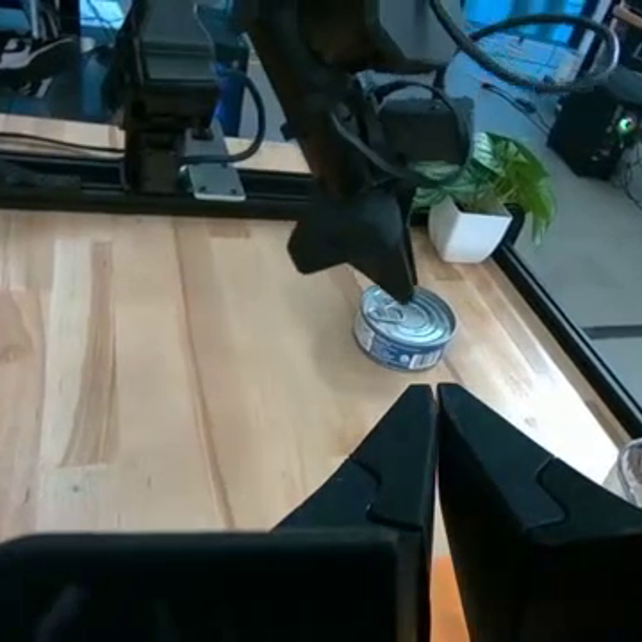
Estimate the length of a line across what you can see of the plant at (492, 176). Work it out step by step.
Physical size ≈ 7.7 cm
Edge pixels: (483, 209), (505, 135)
Size in the image = √((505 - 483)² + (209 - 135)²) = 77 px
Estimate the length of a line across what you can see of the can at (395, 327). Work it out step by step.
Physical size ≈ 8.5 cm
Edge pixels: (354, 326), (453, 330)
Size in the image = √((453 - 354)² + (330 - 326)²) = 99 px
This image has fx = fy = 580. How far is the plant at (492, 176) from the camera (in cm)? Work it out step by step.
Depth = focal length × physical size / size in the image = 580 × 7.7 / 77 = 58.0 cm
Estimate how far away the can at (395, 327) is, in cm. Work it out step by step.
Depth = focal length × physical size / size in the image = 580 × 8.5 / 99 = 49.8 cm
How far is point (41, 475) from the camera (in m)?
0.336
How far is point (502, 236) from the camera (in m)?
0.635
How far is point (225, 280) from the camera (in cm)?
51.7
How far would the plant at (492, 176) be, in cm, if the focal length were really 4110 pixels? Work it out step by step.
Depth = focal length × physical size / size in the image = 4110 × 7.7 / 77 = 411.0 cm
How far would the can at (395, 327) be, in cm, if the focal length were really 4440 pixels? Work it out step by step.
Depth = focal length × physical size / size in the image = 4440 × 8.5 / 99 = 381.2 cm
